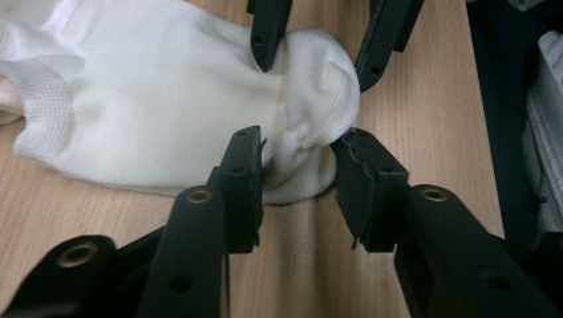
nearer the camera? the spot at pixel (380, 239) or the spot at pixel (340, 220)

the spot at pixel (380, 239)

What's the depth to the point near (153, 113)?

11.1cm

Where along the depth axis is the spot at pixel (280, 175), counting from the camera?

9.3cm

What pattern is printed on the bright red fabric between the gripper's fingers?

The fabric between the fingers is white, not red, and has no visible printed pattern.

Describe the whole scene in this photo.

A white knitted fabric item lies on a light wood-grain surface, with one end bunched up between black gripper fingers. Two more black fingertips reach in from the top of the view. Dark and greyish material is partly visible along the right edge.

